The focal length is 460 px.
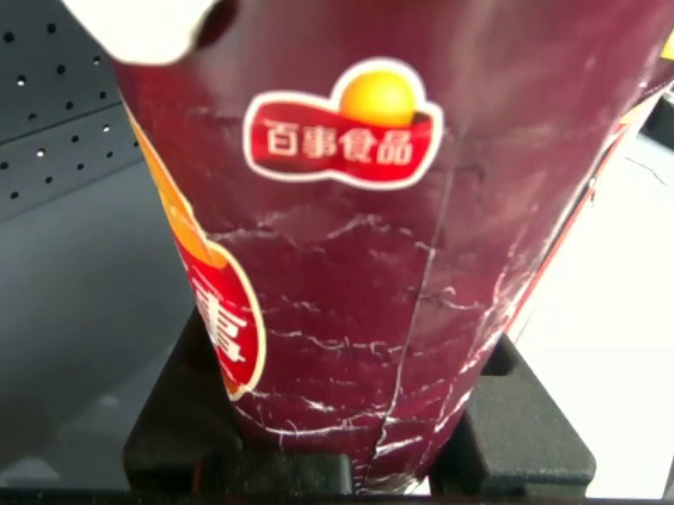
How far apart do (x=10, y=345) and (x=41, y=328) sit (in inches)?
0.71

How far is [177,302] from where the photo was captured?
295 millimetres

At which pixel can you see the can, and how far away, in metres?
(406,281), 0.051 metres

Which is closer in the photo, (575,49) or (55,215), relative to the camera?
(575,49)

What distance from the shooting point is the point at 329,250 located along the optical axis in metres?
0.049

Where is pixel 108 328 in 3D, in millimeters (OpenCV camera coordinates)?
(-137, 46, 268)

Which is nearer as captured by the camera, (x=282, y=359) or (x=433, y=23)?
(x=433, y=23)

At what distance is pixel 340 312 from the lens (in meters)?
0.054

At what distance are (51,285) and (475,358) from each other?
292mm

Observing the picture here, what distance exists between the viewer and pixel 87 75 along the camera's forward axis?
30.3cm

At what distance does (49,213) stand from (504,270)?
0.349 metres

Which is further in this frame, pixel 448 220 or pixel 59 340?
pixel 59 340

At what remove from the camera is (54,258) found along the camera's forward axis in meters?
0.292

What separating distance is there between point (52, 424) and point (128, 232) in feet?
0.475

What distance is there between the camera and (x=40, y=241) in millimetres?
299

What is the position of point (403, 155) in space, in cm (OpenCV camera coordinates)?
(0.6, -0.8, 4.2)

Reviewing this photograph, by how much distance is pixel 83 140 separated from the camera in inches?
12.83

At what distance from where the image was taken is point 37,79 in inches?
10.87
